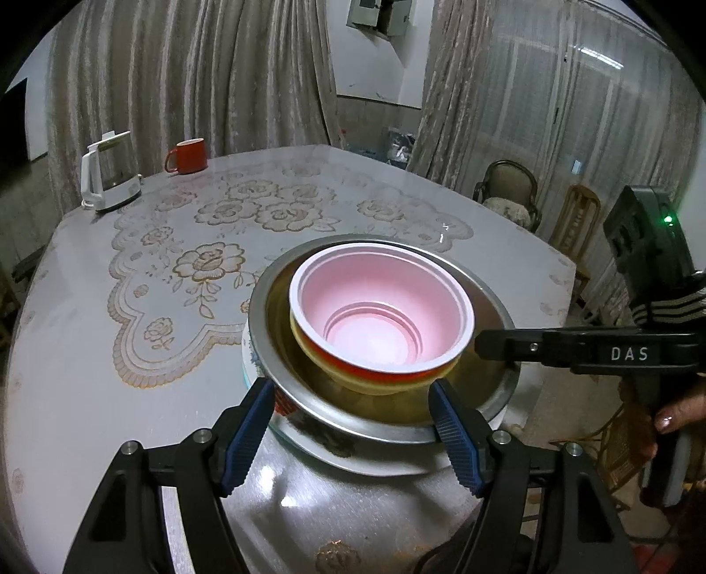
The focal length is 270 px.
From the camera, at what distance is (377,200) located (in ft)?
1.622

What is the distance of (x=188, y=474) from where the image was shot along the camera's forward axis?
5.5cm

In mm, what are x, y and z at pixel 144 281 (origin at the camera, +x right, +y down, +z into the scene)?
(-245, -31, 253)

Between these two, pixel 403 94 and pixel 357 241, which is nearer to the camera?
pixel 357 241

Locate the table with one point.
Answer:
(66,353)

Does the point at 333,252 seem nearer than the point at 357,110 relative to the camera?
Yes

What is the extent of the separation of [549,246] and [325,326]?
1.975ft

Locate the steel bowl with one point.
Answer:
[494, 309]

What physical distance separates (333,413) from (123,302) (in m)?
0.277

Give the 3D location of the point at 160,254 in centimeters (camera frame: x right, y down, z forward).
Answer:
(-25.5, -7.1, 29.3)

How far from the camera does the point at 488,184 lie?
72.62 inches

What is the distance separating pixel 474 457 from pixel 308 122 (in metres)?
2.028

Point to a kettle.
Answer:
(108, 177)

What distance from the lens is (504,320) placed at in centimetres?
17.3

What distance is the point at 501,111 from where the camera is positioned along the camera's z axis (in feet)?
5.266

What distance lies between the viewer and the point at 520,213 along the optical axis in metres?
1.669

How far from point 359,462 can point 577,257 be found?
8.067 feet

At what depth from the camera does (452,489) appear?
0.146m

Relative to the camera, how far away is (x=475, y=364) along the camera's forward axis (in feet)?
0.545

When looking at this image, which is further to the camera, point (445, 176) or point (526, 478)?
point (445, 176)
